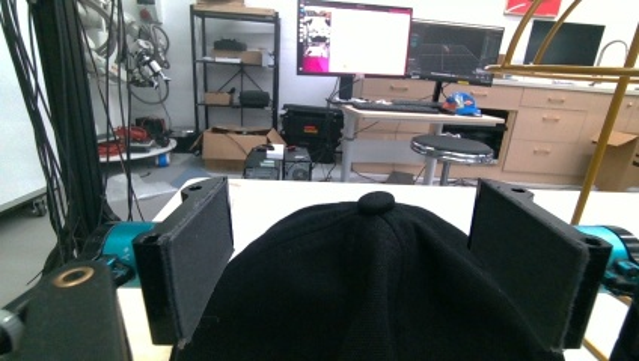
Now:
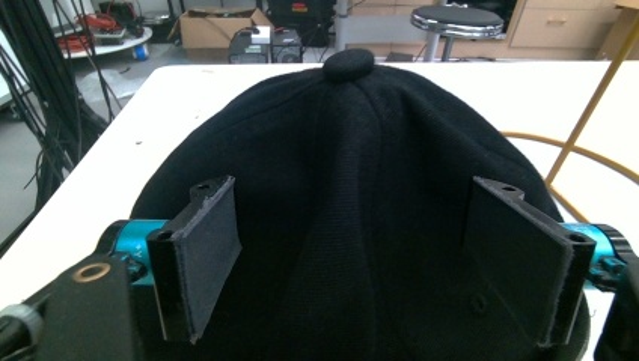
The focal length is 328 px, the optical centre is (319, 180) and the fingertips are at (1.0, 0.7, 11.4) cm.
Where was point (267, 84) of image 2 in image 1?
[311, 211]
